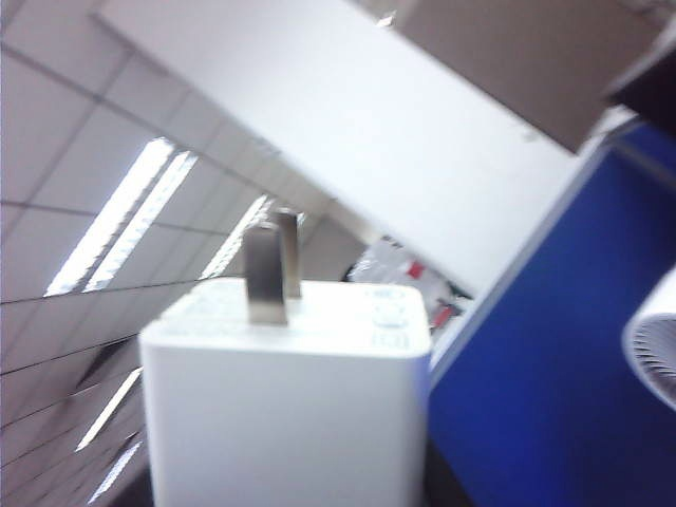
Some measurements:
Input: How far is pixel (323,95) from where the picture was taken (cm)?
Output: Roughly 188.2 cm
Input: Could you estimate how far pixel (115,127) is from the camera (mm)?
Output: Roughly 2386 mm
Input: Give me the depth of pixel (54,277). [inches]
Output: Roughly 105.5 in
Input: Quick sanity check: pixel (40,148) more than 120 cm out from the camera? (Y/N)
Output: Y
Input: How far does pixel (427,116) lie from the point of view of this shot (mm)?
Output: Roughly 1839 mm
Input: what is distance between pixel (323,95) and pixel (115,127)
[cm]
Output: Roughly 116.4 cm
